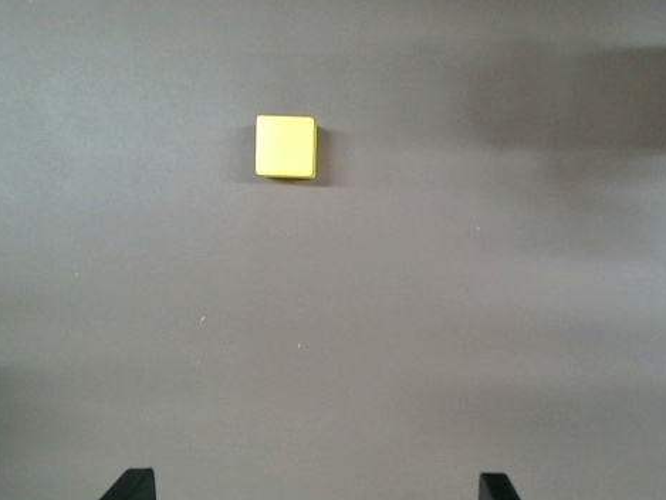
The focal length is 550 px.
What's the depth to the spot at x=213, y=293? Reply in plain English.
The spot at x=213, y=293 sits about 0.544 m away.
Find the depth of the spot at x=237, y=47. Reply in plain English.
Roughly 0.523 m from the viewpoint.
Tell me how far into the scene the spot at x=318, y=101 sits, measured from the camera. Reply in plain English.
I'd estimate 0.524 m.
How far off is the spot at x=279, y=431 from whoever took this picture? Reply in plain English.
Somewhere near 0.553 m.
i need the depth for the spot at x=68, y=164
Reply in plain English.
I'd say 0.539 m.
